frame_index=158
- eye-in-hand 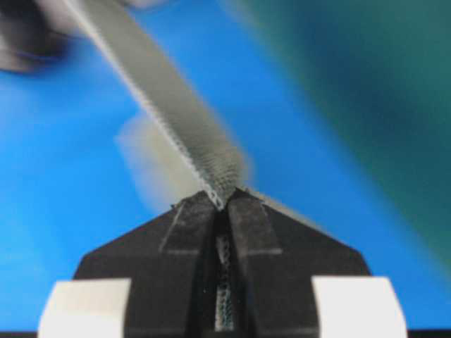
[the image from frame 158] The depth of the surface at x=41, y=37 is 725 mm.
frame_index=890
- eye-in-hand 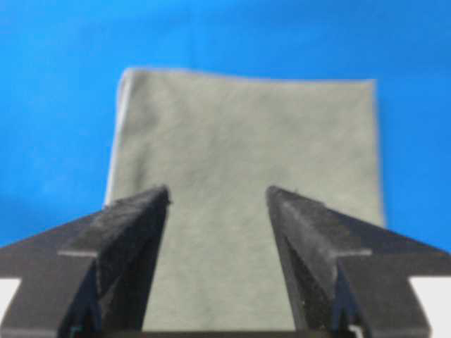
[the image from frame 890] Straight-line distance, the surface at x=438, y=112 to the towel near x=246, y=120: 194 mm.
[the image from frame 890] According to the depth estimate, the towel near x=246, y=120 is 429 mm from the camera.
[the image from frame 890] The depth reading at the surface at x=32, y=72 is 443 mm.
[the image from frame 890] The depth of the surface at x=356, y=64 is 473 mm.
